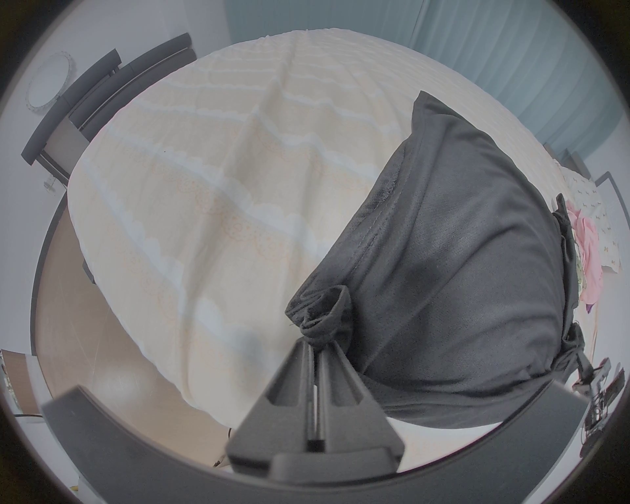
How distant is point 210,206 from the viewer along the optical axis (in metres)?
0.11

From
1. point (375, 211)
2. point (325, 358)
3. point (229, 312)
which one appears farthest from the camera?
point (375, 211)

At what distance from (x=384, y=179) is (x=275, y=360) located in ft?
0.49

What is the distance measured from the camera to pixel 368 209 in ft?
0.39

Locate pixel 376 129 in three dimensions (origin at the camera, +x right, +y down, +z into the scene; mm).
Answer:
(65, -127, 147)

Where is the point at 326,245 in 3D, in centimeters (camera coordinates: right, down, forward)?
(0.8, -0.4, 10.8)

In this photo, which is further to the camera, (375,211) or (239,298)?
(375,211)

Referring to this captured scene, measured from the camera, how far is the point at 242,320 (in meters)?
0.09

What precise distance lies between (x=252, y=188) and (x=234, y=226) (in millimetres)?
32

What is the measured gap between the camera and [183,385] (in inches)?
3.15

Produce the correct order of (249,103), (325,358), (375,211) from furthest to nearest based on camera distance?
1. (249,103)
2. (375,211)
3. (325,358)

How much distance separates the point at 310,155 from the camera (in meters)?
0.13

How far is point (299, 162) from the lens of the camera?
0.13 m

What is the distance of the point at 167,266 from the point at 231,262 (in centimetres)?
5.2

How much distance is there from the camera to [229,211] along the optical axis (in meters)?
0.11

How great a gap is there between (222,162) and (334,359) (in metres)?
0.16

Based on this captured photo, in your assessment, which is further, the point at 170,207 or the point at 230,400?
the point at 170,207

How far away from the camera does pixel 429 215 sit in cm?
11.2

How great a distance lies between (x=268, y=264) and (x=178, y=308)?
6.9cm

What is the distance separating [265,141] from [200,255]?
0.363 ft

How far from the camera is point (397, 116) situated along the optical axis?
0.16 m

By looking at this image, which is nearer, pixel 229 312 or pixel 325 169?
pixel 229 312

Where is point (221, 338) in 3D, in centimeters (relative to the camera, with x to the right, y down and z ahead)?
(-5.5, 5.2, 8.8)
